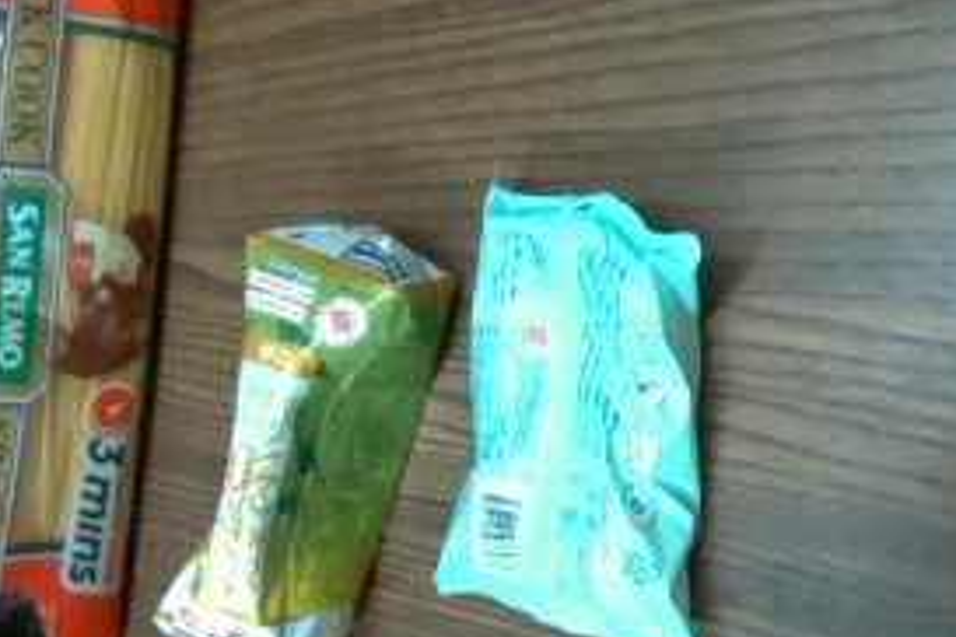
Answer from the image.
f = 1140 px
In this photo, which way must the pasta pack located at (33, 89) travel vertically to reach the teal packet located at (579, 505): up or down? -> down
Pretend the robot grabs the pasta pack located at (33, 89) and brings it to the teal packet located at (579, 505). Does the gripper carry it left or right in the frame? -> right
